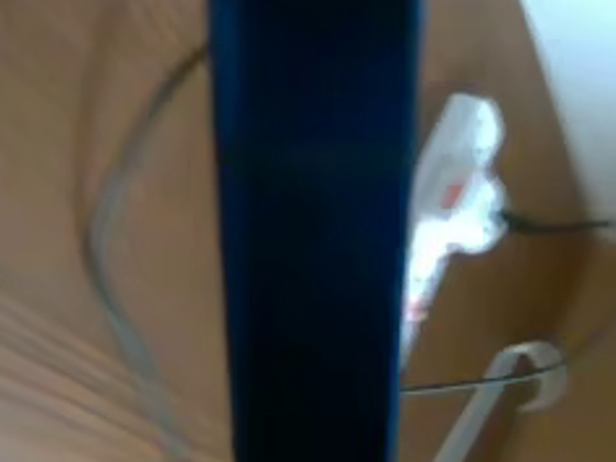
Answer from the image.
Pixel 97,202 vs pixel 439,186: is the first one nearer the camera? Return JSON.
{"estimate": true}
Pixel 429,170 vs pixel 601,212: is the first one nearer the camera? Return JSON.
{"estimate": true}
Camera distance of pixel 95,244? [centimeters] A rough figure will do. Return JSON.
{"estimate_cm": 39}
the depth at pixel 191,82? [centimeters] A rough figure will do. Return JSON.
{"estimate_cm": 41}
